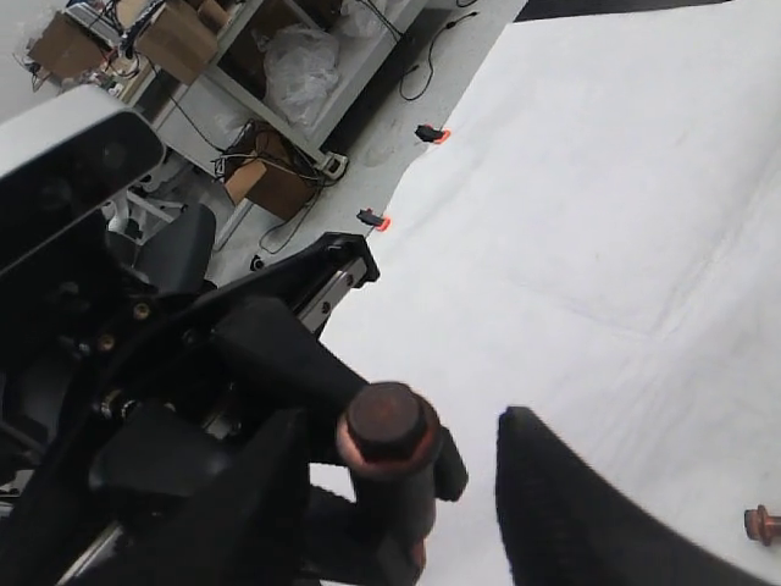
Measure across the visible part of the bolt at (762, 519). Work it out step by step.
Actual size ≈ 1.8 cm
Edge pixels: (762, 506), (762, 542)
Size in the image = 542 - 506 = 36 px
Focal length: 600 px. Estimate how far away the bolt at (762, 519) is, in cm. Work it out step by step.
Distance from the camera = focal length · actual size / size in the image = 600 · 1.8 / 36 = 30.0 cm
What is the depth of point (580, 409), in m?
0.413
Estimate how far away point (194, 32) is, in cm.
179.0
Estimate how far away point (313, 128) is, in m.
2.213
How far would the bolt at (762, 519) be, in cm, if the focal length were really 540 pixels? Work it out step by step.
Distance from the camera = focal length · actual size / size in the image = 540 · 1.8 / 36 = 27.0 cm
